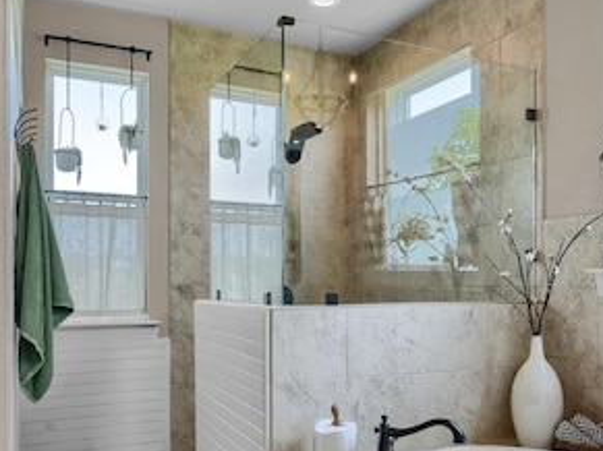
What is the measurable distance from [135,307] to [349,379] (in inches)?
65.7

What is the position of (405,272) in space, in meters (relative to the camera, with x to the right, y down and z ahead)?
(0.49, 0.22, 2.78)

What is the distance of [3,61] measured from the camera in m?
1.90

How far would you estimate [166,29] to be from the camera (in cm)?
365

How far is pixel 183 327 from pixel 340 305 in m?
1.44

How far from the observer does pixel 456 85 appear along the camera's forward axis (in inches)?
119

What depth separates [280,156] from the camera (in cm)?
268

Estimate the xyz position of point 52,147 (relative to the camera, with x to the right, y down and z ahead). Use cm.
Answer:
(-135, -41, 337)

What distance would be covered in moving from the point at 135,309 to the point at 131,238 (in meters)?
0.40

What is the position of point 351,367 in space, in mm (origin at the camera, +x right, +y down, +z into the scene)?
(187, 531, 2187)

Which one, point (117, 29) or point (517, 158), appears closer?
point (517, 158)

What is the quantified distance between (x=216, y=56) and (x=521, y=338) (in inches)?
94.8

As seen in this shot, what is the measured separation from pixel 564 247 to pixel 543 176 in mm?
345

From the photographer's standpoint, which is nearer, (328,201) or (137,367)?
(328,201)

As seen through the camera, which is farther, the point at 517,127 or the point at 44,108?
the point at 44,108

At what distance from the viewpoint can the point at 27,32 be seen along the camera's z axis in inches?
132

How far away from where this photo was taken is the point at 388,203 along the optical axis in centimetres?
295

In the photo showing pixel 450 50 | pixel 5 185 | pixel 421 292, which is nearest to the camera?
pixel 5 185

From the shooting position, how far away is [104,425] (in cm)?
325

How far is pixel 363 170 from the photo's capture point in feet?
9.62

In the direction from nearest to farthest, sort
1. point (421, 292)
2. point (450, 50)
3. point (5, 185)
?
point (5, 185) < point (421, 292) < point (450, 50)

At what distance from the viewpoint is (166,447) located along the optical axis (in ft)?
11.1

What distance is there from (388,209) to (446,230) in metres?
0.29
